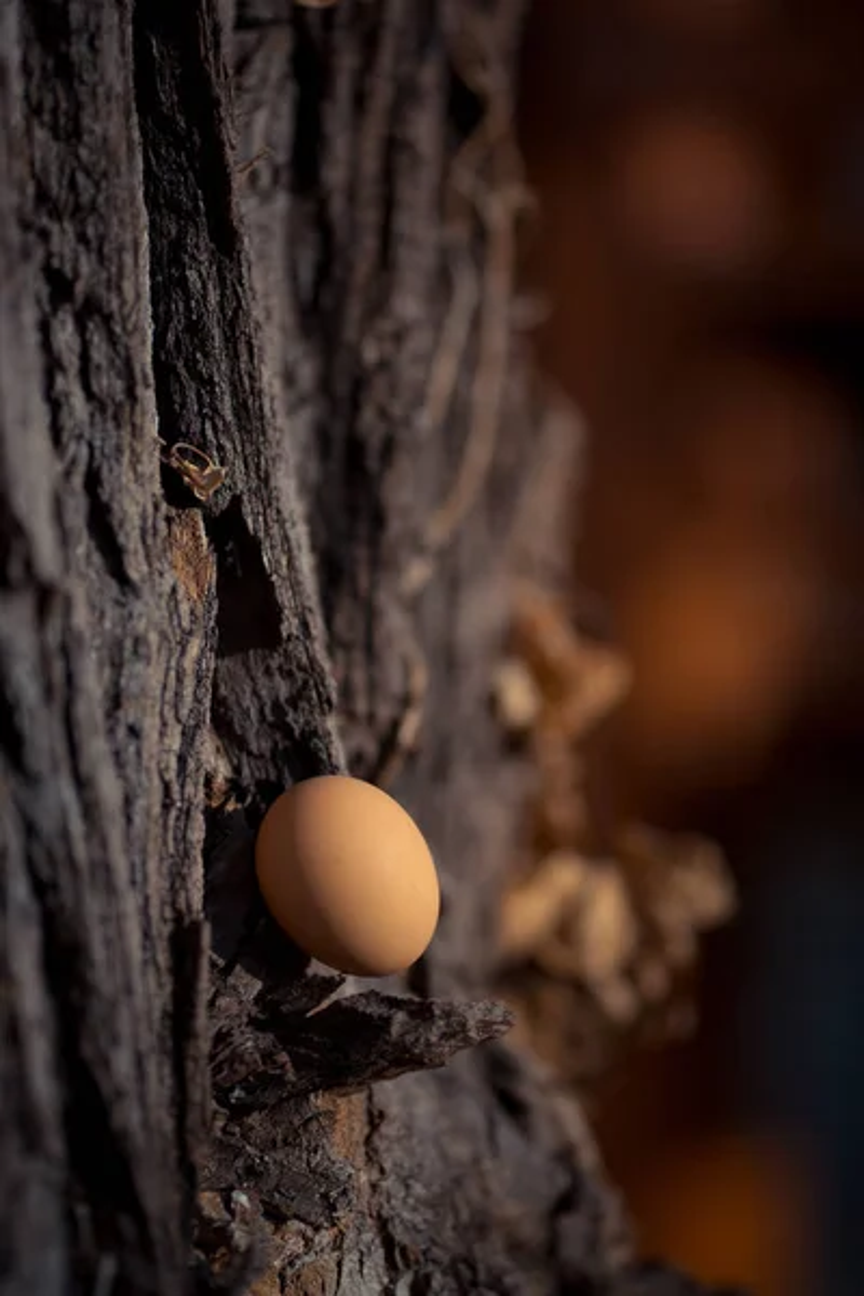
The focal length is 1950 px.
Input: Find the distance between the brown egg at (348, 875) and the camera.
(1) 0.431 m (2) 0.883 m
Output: 1
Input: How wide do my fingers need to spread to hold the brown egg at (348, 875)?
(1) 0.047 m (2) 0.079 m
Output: 1
